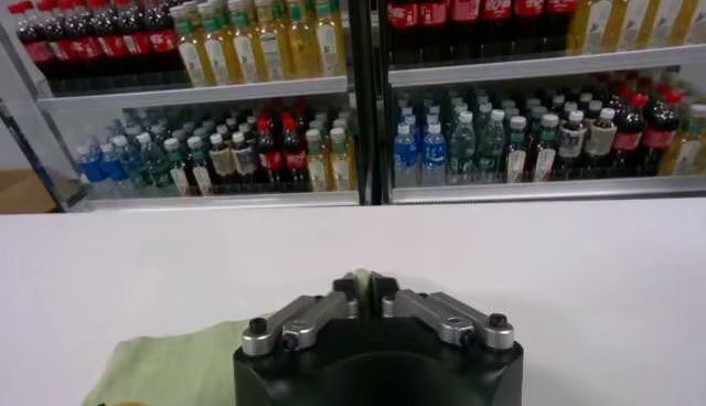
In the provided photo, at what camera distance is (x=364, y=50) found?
31.46 inches
